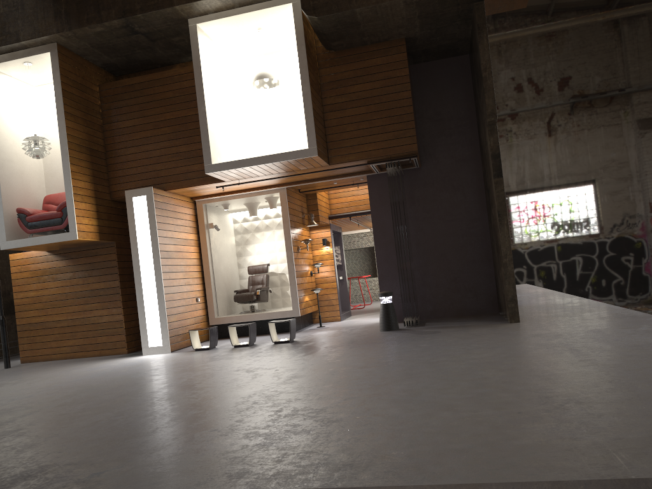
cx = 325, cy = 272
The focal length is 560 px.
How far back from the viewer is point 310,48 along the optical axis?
9.73m

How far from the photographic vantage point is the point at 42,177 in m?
11.4

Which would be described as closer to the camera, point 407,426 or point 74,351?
point 407,426

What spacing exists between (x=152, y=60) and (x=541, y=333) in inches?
350

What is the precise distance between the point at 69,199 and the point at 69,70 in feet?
7.90

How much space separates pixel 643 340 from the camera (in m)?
6.06

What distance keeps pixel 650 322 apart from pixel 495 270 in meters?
3.48

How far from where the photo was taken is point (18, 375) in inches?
374

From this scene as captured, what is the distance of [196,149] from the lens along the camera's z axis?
10.7 metres

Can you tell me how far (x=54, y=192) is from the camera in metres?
11.4

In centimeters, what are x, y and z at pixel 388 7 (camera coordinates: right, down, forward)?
(96, -408, 868)

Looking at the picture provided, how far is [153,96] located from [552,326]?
829 centimetres

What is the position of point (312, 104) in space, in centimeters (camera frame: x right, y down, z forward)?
(-23, -279, 935)

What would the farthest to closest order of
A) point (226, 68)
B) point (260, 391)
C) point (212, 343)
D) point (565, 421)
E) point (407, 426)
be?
1. point (226, 68)
2. point (212, 343)
3. point (260, 391)
4. point (407, 426)
5. point (565, 421)

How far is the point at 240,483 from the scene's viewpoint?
3035 millimetres

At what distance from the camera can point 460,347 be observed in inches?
275

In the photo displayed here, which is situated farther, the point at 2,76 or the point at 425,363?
the point at 2,76

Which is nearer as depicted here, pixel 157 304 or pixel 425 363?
pixel 425 363

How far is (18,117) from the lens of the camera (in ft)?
35.9

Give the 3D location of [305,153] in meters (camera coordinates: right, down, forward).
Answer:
(-0.33, -1.96, 9.31)

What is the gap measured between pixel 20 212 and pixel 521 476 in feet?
33.9

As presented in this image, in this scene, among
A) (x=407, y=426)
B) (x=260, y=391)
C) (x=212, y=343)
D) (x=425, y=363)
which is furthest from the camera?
(x=212, y=343)

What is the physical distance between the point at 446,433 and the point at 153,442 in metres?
2.10
